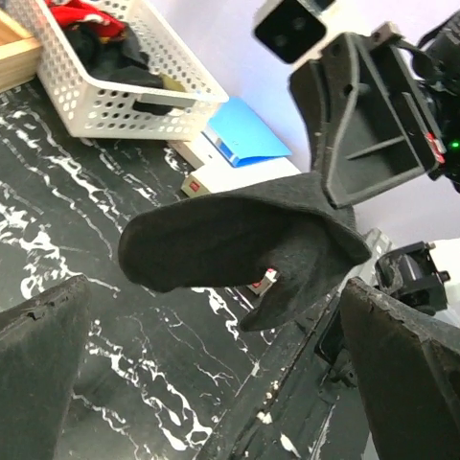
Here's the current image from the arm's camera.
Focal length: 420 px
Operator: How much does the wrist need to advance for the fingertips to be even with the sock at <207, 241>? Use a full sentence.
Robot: The gripper's remaining advance to be level with the sock at <207, 241> is 63 mm.
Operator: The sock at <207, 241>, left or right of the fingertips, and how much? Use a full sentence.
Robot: In the left-right direction, the sock at <207, 241> is displaced from the claw by 5 mm left.
